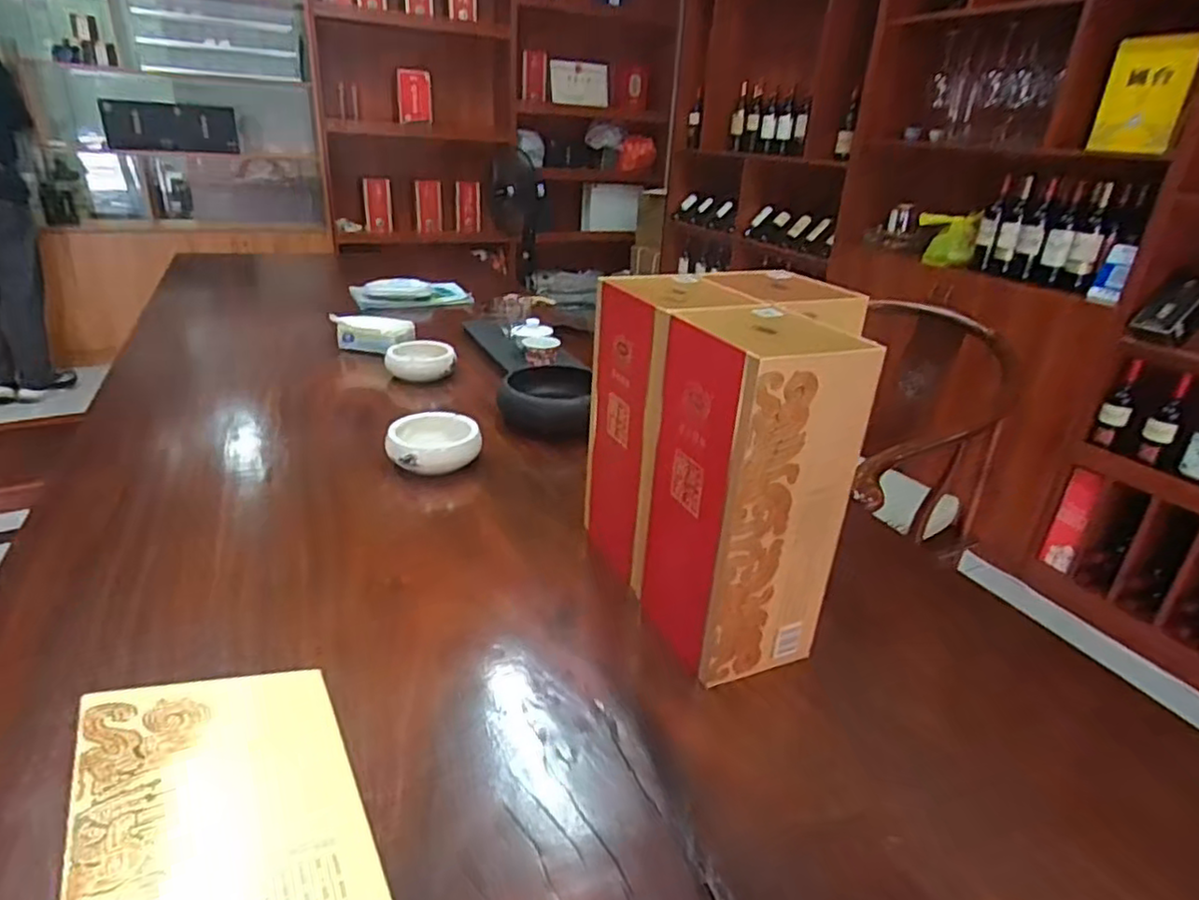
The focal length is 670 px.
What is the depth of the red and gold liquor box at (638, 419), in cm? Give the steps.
Edge pixels: (857, 291), (615, 570)
True span ~ 38.9 cm
Span in the image = sqrt((857 - 615)**2 + (570 - 291)**2) = 369 px
Depth = focal length * true span / span in the image = 670 * 38.9 / 369 = 70.6 cm
